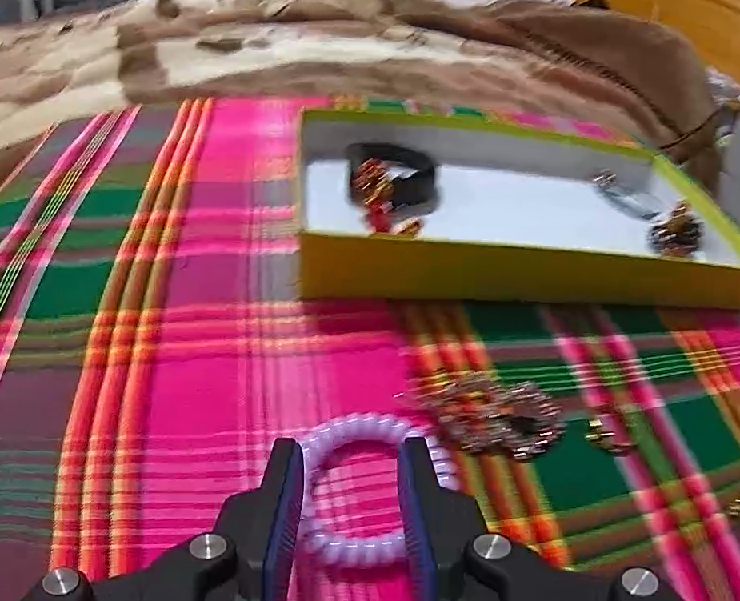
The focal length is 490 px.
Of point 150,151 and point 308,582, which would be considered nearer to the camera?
point 308,582

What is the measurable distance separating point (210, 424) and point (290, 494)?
71 mm

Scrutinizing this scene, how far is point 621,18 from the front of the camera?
0.81m

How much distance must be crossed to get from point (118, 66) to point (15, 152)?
27.6 centimetres

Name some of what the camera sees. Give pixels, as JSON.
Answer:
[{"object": "lilac coil tie", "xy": [373, 486]}]

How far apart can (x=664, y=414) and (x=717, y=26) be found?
137.8 centimetres

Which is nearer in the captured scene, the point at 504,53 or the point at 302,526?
the point at 302,526

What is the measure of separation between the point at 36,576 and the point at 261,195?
0.732 feet

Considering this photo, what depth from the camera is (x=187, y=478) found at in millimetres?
140

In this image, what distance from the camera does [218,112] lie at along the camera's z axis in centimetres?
36.9

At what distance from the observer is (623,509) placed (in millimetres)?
146

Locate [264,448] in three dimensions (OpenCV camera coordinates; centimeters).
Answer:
(-3.4, 4.8, 15.2)

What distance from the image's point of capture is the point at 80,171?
0.28 meters

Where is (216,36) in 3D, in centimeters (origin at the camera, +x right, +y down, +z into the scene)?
(-27.3, -48.3, 77.0)

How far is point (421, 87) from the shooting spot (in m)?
0.67

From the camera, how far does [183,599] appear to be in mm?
60

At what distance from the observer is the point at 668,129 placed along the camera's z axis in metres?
0.73

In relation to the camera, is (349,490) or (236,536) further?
(349,490)
